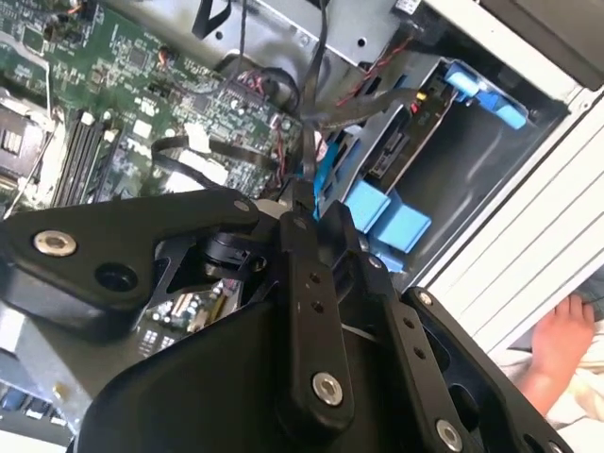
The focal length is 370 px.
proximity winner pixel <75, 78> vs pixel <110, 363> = Pixel <110, 363>.
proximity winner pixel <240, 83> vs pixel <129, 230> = Pixel <129, 230>.
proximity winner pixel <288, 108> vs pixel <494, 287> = Pixel <288, 108>.
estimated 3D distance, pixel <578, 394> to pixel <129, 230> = 787 millimetres.
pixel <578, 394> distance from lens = 618 millimetres.
